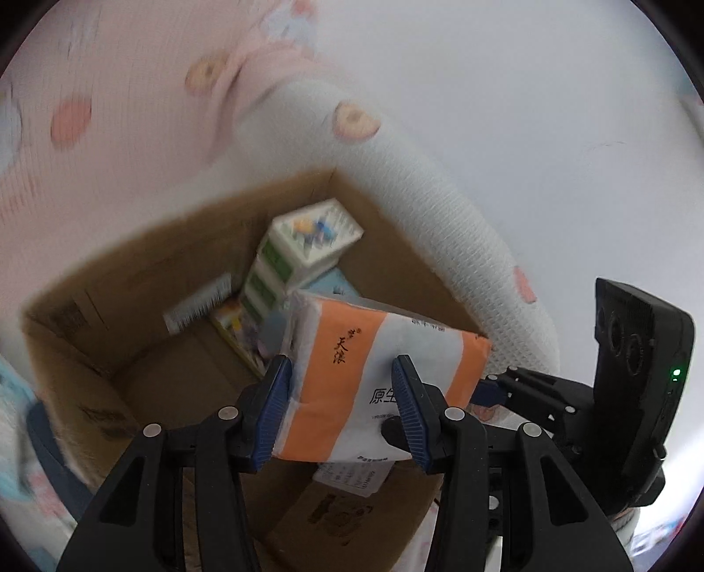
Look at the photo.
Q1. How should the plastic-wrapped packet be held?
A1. Gently, without squeezing too hard.

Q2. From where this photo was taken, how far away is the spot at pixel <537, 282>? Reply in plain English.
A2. The camera sees the spot at pixel <537, 282> at a depth of 13.3 inches.

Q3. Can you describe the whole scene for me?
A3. An open brown cardboard box sits beside pale, patterned fabric, with a plain light surface off to the right. Inside the box are a small green and white carton and some other packaged items. In front, black gripper fingers hold a soft-looking packet with Chinese characters on it, and a black device with a small green light is at the right.

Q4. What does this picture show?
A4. A black gripper is holding an orange and white plastic-wrapped packet over an open cardboard box with a few other items inside.

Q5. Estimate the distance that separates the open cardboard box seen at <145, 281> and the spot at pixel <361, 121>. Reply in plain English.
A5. In the real scene, the open cardboard box seen at <145, 281> and the spot at pixel <361, 121> are separated by 10.4 inches, point to point.

